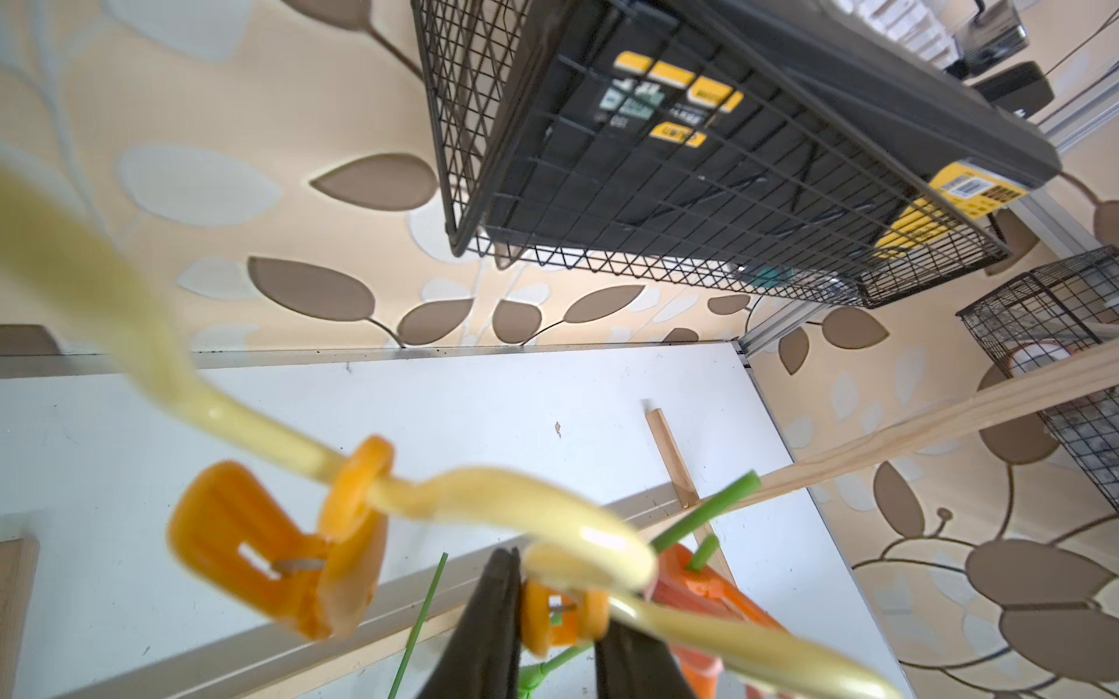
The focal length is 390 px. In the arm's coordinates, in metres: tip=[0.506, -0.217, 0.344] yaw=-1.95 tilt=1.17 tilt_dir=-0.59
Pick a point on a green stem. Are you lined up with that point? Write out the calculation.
Green stem: at (414, 634)
Where the gripper would land if it went straight down: (387, 637)
Offset right in the image ≈ 0.020 m
Offset up in the image ≈ 0.003 m
Image right, in the arm's axes = (cos(yaw), sin(yaw)) = (cos(-1.95), sin(-1.95)) = (-0.370, -0.929)
Image up, in the arm's axes = (-sin(yaw), cos(yaw)) = (0.929, -0.370)
Move = offset right × image right + offset up × image up = 0.020 × (-0.370, -0.929) + 0.003 × (0.929, -0.370) = (-0.005, -0.020) m
New position = tip + move = (0.506, -0.217) + (-0.005, -0.020) = (0.501, -0.237) m
Distance to move = √((-0.005)² + (-0.020)²) = 0.021 m
Lined up (within 0.02 m)? 0.021 ≥ 0.02, so no
